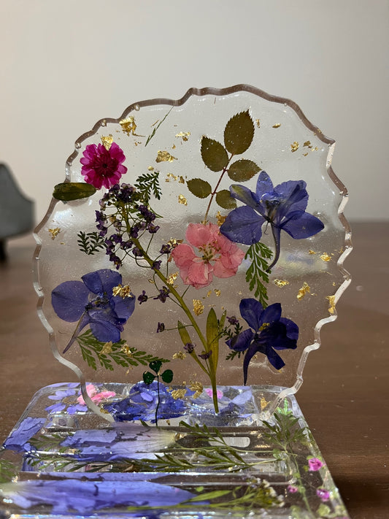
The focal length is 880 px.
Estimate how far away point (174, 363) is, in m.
0.285
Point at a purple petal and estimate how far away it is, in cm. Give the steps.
Location: (243, 225)
Endpoints: (220, 227), (262, 224)
Apparent size = √((262 - 220)² + (227 - 224)²) = 42 px
Real size ≈ 1.3 cm
Distance = focal length · real size / apparent size = 880 · 1.3 / 42 = 27.2 cm
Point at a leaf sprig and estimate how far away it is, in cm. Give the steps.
Location: (112, 353)
Endpoints: (79, 347), (168, 361)
Apparent size = √((168 - 79)² + (361 - 347)²) = 90 px
Real size ≈ 2.9 cm
Distance = focal length · real size / apparent size = 880 · 2.9 / 90 = 28.4 cm
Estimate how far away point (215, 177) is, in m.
0.274
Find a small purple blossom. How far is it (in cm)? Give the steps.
Location: (93, 305)
Endpoints: (51, 293), (131, 315)
Apparent size = √((131 - 51)² + (315 - 293)²) = 83 px
Real size ≈ 2.6 cm
Distance = focal length · real size / apparent size = 880 · 2.6 / 83 = 27.6 cm
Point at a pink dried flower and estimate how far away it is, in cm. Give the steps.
Location: (209, 256)
Endpoints: (174, 259), (242, 251)
Apparent size = √((242 - 174)² + (259 - 251)²) = 68 px
Real size ≈ 2.2 cm
Distance = focal length · real size / apparent size = 880 · 2.2 / 68 = 28.5 cm
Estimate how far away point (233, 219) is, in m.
0.272
